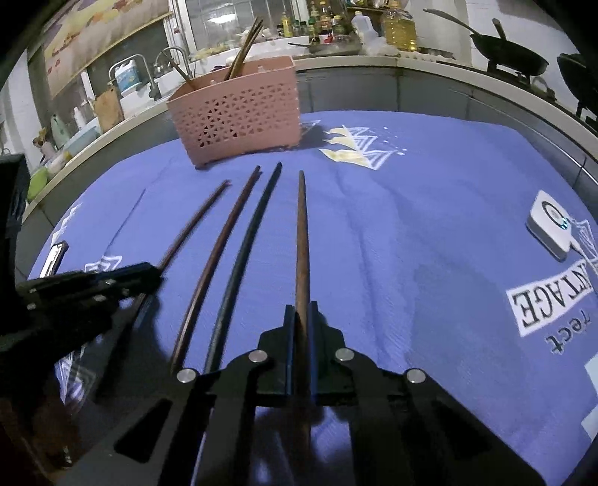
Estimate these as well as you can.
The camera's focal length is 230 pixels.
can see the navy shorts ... No
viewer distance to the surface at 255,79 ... 199 mm
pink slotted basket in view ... Yes
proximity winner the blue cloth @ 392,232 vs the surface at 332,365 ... The surface at 332,365
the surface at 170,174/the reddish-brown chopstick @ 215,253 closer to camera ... The reddish-brown chopstick @ 215,253
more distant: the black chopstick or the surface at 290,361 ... The black chopstick
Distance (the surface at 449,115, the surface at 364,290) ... 719 mm
